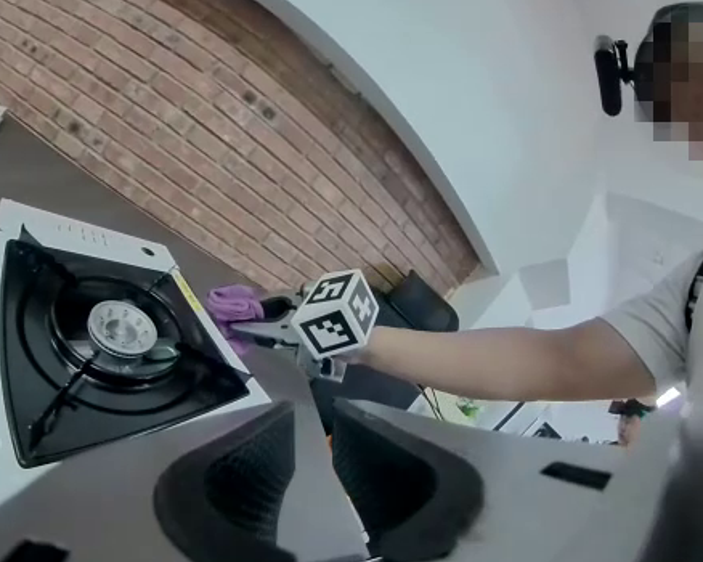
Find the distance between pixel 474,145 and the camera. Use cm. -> The depth is 72.9 cm.
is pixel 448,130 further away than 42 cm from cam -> Yes.
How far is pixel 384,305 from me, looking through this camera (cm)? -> It's about 86.7 cm away.
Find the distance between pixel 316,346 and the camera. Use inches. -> It's 10.8 in away.
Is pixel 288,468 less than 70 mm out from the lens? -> No.
